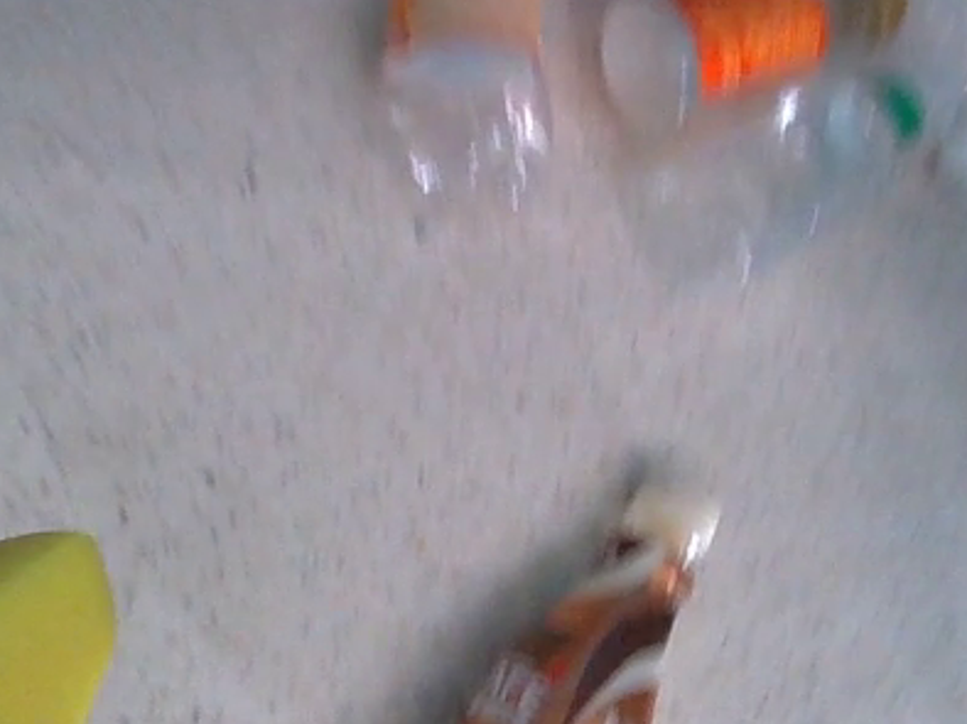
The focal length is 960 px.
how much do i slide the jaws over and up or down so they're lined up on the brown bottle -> To face the brown bottle head-on, the hand should translate 0.3 centimetres to the left and 19.4 centimetres down.
